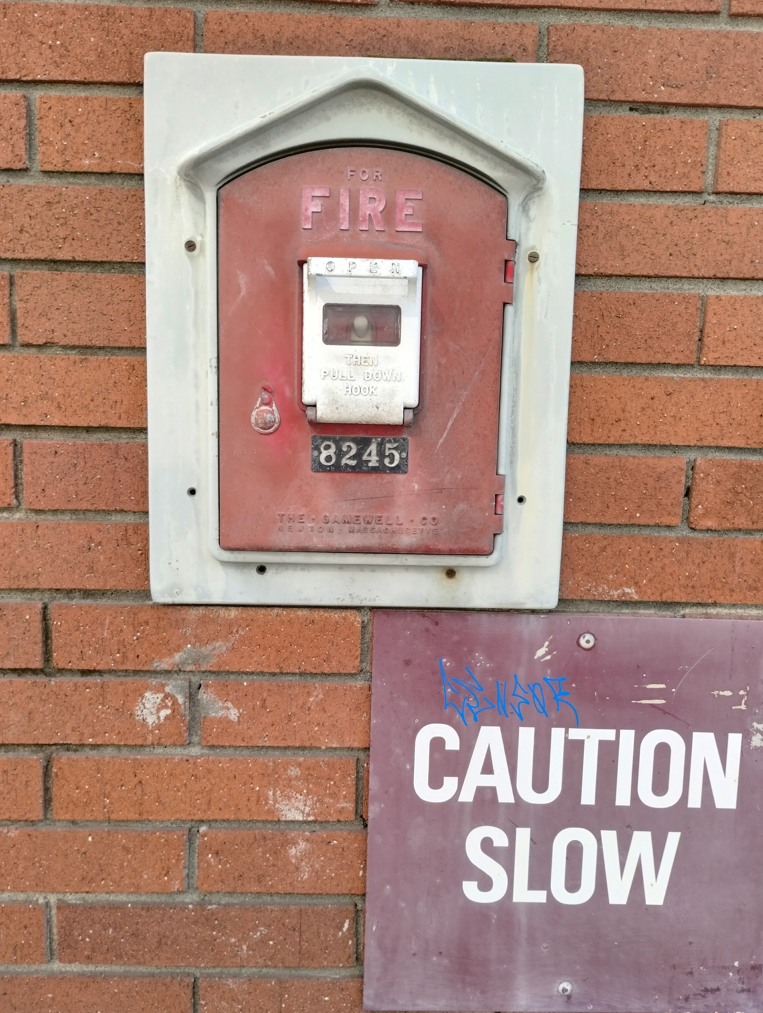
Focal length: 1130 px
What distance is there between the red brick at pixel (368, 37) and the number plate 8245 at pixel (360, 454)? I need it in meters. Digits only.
0.380
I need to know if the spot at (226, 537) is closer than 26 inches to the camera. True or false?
False
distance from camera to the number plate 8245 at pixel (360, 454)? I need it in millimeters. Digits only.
1019
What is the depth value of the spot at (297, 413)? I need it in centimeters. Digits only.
101.5
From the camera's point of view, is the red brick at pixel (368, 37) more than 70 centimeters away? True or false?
True
